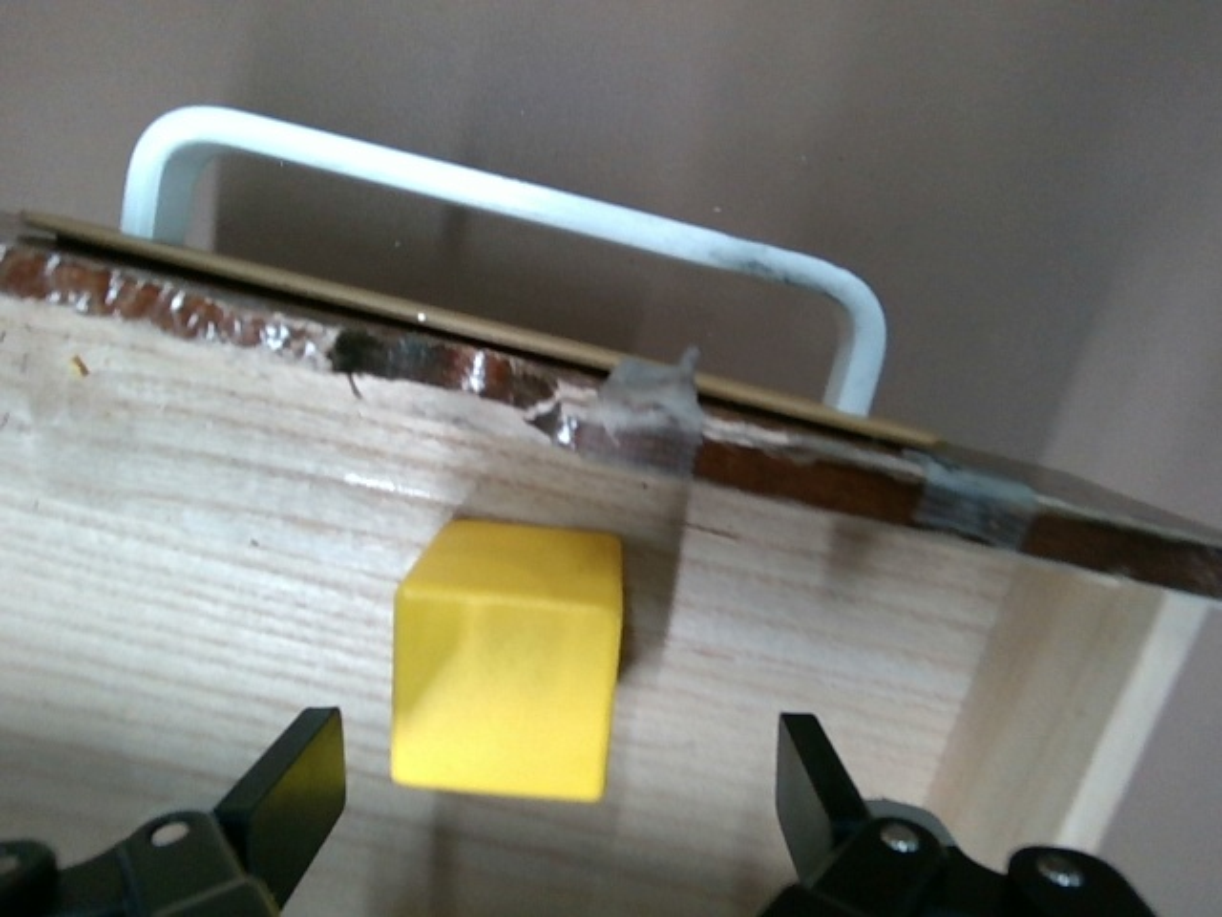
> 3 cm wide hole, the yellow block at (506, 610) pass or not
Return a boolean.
False
